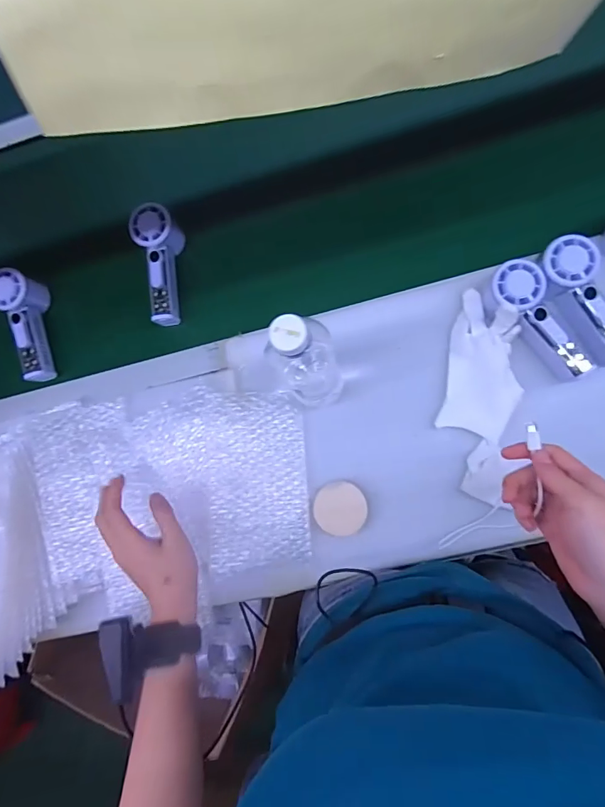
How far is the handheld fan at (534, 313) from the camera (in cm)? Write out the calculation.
Edge pixels: (505, 262), (570, 379)
Actual size ≈ 15.3 cm
Size in the image = √((570 − 505)² + (379 − 262)²) = 134 px
Focal length ≈ 420 px
Distance = focal length × actual size ÷ size in the image = 420 × 15.3 ÷ 134 = 48.0 cm
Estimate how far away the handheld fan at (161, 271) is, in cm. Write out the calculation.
Edge pixels: (148, 203), (179, 324)
Actual size ≈ 16.9 cm
Size in the image = √((179 − 148)² + (324 − 203)²) = 125 px
Distance = focal length × actual size ÷ size in the image = 420 × 16.9 ÷ 125 = 56.8 cm
